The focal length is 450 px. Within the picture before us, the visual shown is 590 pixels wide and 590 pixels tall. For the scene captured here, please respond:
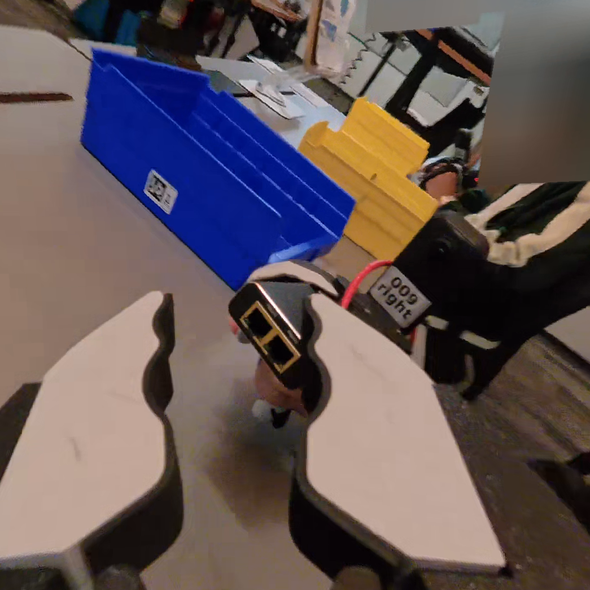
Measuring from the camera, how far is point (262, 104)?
1.234m

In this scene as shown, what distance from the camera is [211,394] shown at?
1.170 feet

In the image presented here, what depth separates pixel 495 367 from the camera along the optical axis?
124.5 centimetres

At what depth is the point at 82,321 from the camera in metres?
0.334

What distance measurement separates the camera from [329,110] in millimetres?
1716

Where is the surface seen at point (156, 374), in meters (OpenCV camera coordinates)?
(-0.030, 0.017, 0.092)

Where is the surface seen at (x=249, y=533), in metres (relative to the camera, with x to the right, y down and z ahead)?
(-0.032, 0.158, 0.284)

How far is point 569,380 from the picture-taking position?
359.0 cm

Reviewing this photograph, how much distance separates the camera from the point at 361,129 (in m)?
1.553

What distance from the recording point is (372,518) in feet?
0.216

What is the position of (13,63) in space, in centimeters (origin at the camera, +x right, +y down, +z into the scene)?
(-37.3, -29.8, 58.2)

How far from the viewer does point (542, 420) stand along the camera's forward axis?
8.944 ft
